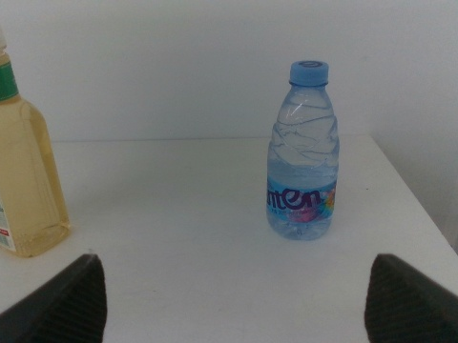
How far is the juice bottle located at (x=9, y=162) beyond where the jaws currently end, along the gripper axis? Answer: Something like 23.7cm.
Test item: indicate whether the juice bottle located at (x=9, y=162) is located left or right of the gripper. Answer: For the juice bottle located at (x=9, y=162), it's left.
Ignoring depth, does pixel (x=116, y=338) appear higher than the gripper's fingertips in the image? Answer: No.
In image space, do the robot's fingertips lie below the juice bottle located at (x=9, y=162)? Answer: Yes.
